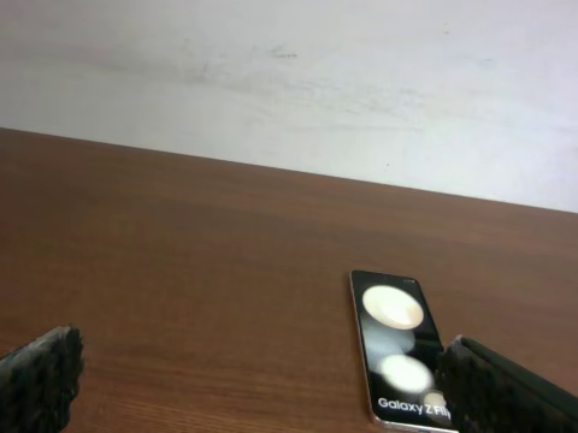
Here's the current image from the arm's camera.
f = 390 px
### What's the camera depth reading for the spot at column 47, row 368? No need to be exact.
0.08m

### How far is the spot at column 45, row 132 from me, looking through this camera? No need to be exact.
0.62m

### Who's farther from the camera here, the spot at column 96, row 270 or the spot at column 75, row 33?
The spot at column 75, row 33

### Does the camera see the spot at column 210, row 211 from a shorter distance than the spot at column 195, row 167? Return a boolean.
True

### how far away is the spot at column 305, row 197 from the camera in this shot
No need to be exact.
0.55m

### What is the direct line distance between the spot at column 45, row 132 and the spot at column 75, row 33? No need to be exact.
0.18m

